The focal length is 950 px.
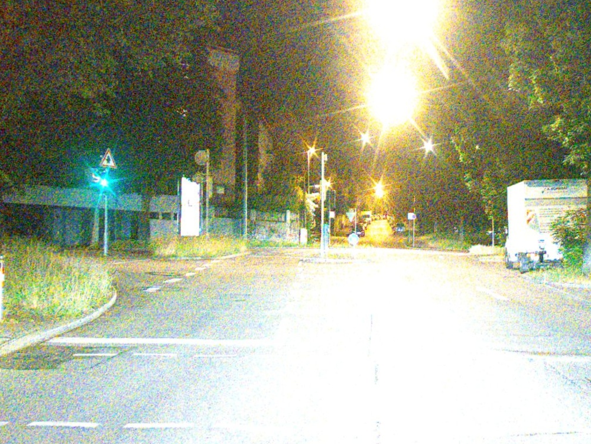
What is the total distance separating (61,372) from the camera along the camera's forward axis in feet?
34.1

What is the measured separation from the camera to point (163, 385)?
9.58 metres

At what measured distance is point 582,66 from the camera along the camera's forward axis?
25.4 meters

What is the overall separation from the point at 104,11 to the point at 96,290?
7.63 meters

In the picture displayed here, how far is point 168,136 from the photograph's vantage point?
49327mm

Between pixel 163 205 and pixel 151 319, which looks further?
pixel 163 205

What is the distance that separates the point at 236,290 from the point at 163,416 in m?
14.4

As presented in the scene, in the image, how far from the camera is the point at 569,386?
9147mm

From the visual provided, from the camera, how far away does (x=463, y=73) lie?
44375mm

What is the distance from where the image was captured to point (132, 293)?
2071 cm

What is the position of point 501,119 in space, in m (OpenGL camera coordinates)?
(9.16, 4.35, -41.82)

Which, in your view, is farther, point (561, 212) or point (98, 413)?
point (561, 212)

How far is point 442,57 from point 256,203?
1149 inches

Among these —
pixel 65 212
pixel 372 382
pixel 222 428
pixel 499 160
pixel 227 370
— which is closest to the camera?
pixel 222 428

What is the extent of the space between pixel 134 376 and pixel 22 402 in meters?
1.62

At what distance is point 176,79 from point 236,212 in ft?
65.4

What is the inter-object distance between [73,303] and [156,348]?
3649 mm

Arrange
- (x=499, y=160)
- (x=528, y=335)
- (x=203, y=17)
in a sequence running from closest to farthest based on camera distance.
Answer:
1. (x=528, y=335)
2. (x=203, y=17)
3. (x=499, y=160)

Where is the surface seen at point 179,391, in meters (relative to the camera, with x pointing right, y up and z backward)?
(-1.07, -1.51, -9.08)

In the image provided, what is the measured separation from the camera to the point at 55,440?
7.09m

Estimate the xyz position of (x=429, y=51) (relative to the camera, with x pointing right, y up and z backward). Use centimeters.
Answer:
(636, 773, -4504)

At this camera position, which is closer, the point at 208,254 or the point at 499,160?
the point at 208,254

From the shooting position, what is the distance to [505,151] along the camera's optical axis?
4223 cm
